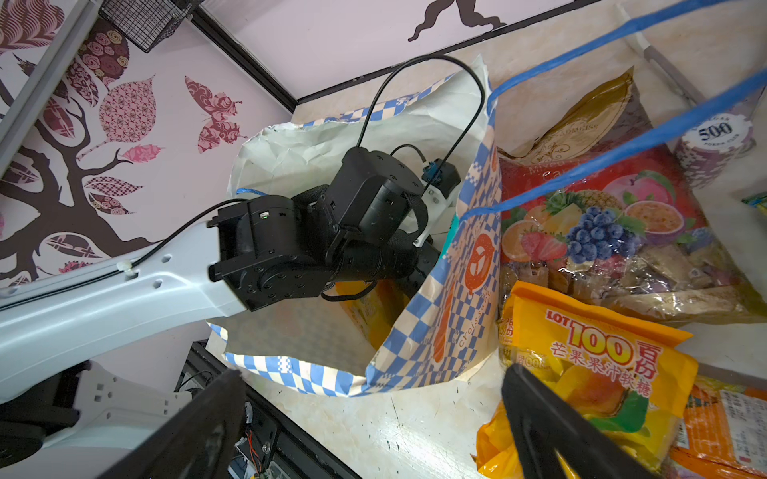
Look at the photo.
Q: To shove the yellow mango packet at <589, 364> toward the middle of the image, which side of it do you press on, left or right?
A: right
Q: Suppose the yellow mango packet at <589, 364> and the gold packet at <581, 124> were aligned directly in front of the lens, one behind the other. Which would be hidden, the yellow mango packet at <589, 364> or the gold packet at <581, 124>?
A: the gold packet
